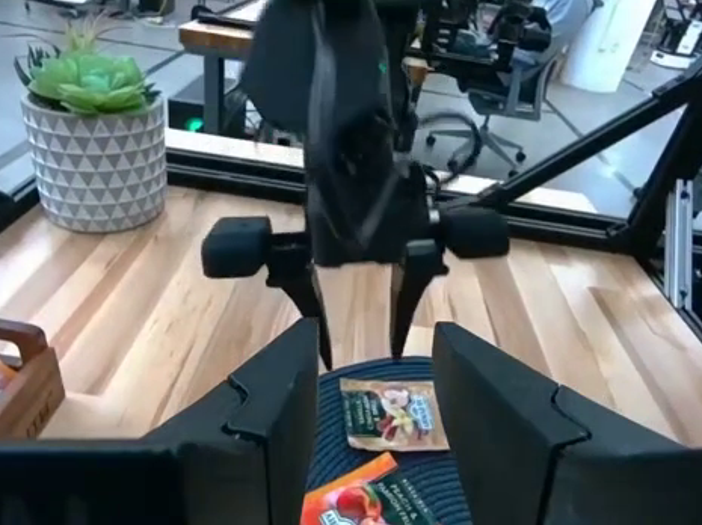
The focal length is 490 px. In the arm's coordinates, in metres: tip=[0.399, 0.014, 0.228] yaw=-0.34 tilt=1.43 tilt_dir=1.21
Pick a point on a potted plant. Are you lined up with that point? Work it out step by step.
Potted plant: at (94, 128)
Going straight down, the gripper lands: below the image
Gap right in the image ≈ -0.234 m
Gap up in the image ≈ 0.367 m
Image right, in the arm's axes = (cos(yaw), sin(yaw)) = (cos(-0.34), sin(-0.34)) = (0.943, -0.333)
Image up, in the arm's axes = (-sin(yaw), cos(yaw)) = (0.333, 0.943)
Move = gap right · image right + gap up · image up = -0.234 · (0.943, -0.333) + 0.367 · (0.333, 0.943) = (-0.098, 0.424) m
Goal = tip + move = (0.399, 0.014) + (-0.098, 0.424) = (0.301, 0.438) m
Distance to move = √((-0.098)² + 0.424²) = 0.435 m
Lined up (within 0.02 m)? 0.435 ≥ 0.02, so no
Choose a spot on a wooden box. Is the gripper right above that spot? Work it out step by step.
Wooden box: at (14, 392)
Going straight down, the gripper lands: below the image
Gap right in the image ≈ -0.185 m
Gap up in the image ≈ 0.129 m
Image right, in the arm's axes = (cos(yaw), sin(yaw)) = (cos(-0.34), sin(-0.34)) = (0.943, -0.333)
Image up, in the arm's axes = (-sin(yaw), cos(yaw)) = (0.333, 0.943)
Move = gap right · image right + gap up · image up = -0.185 · (0.943, -0.333) + 0.129 · (0.333, 0.943) = (-0.131, 0.183) m
Goal = tip + move = (0.399, 0.014) + (-0.131, 0.183) = (0.268, 0.197) m
Distance to move = √((-0.131)² + 0.183²) = 0.225 m
Lined up (within 0.02 m)? 0.225 ≥ 0.02, so no
